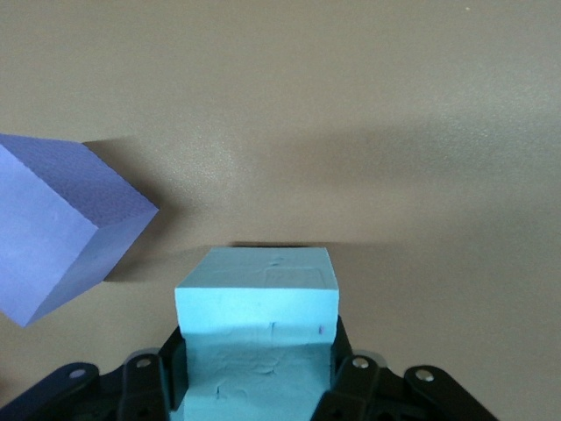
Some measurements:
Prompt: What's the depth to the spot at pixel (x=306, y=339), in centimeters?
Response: roughly 12.7cm

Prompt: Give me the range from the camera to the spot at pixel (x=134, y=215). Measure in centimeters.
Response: roughly 17.1cm

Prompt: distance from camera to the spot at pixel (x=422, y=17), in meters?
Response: roughly 0.174m

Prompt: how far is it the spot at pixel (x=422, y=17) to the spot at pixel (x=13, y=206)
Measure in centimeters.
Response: roughly 21.2cm

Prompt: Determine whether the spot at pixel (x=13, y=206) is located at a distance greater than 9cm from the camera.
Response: yes

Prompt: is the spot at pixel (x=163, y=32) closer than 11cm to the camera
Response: no

